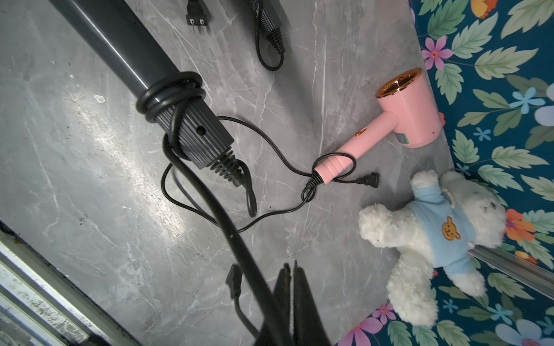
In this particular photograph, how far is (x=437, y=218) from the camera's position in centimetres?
36.9

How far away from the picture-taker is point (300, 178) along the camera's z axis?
1.186 feet

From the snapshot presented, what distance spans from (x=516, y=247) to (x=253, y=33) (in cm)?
64.1

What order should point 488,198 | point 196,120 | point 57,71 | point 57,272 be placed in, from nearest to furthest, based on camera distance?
point 196,120, point 57,71, point 57,272, point 488,198

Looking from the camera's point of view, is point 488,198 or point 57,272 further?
point 488,198

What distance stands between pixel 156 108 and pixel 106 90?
0.221m

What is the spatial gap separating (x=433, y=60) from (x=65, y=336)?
775 millimetres

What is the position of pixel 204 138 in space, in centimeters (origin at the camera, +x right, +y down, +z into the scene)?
(-5.9, -2.0, 14.1)

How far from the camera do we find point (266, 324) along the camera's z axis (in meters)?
0.065

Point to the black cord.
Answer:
(167,104)

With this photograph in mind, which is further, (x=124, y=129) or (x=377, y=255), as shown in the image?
(x=377, y=255)

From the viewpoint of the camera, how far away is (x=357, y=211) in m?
0.407

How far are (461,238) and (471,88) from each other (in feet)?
0.835

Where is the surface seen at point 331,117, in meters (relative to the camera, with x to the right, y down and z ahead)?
(0.083, -0.087, 0.357)

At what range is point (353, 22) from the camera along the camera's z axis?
33.8cm

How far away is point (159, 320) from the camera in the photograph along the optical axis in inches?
13.37

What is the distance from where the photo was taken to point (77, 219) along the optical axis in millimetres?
284

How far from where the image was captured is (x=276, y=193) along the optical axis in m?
0.355
